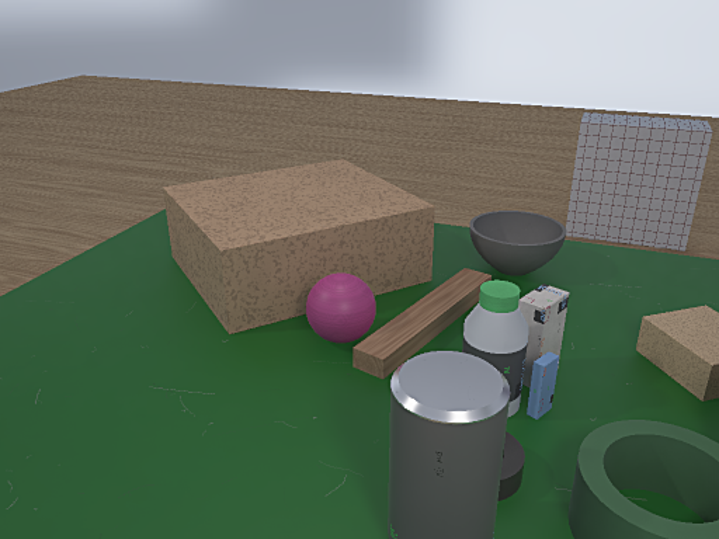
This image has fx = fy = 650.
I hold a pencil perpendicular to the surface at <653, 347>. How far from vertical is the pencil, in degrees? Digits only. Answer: 90
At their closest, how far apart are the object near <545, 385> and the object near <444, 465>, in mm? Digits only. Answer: 115
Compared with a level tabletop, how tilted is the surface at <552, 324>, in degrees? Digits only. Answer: 90
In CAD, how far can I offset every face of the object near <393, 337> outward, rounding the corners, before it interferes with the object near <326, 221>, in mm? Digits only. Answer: 34
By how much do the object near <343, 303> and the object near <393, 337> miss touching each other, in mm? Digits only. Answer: 8
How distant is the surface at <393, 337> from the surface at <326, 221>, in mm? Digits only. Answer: 148
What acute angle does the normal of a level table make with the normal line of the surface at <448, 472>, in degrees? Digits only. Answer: 90
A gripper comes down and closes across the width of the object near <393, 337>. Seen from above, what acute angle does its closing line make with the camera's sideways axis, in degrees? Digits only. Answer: 37
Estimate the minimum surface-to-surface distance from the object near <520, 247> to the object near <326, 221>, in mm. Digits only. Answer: 50
